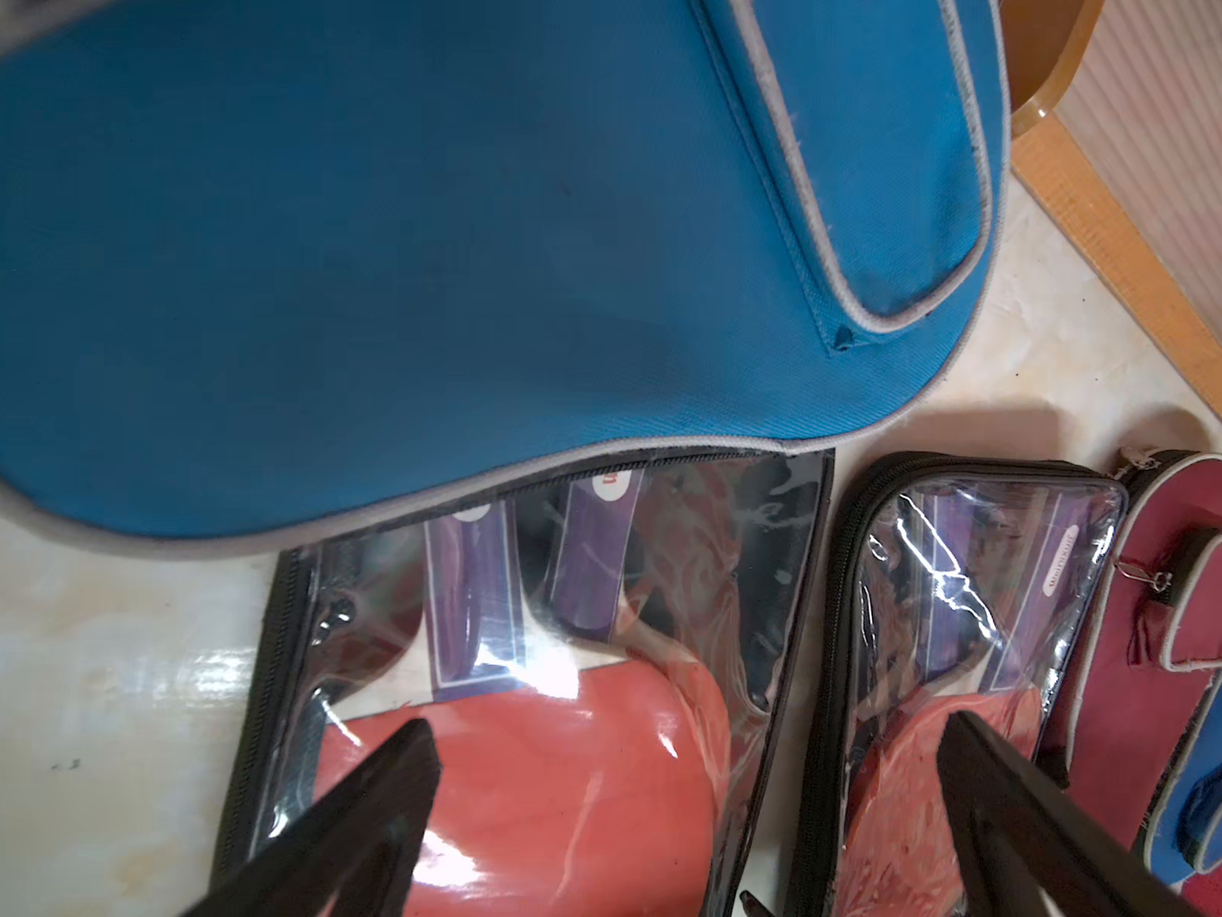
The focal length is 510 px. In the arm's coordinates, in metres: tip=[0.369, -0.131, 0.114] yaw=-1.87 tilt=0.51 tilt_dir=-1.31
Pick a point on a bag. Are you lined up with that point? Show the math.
Bag: pixel (576, 619)
Where the gripper would land: (580, 573)
Gap right in the picture: about -0.002 m
Gap up in the picture: about -0.014 m
Picture right, in the arm's axes = (cos(yaw), sin(yaw)) = (cos(-1.87), sin(-1.87)) = (-0.295, -0.956)
Picture up, in the arm's axes = (-sin(yaw), cos(yaw)) = (0.956, -0.295)
Move = gap right * picture right + gap up * picture up = -0.002 * (-0.295, -0.956) + (-0.014) * (0.956, -0.295) = (-0.013, 0.006) m
Goal = tip + move = (0.369, -0.131) + (-0.013, 0.006) = (0.356, -0.125) m
Distance to move = sqrt((-0.013)^2 + 0.006^2) = 0.014 m
Lined up (within 0.02 m)? 0.014 < 0.02, so yes
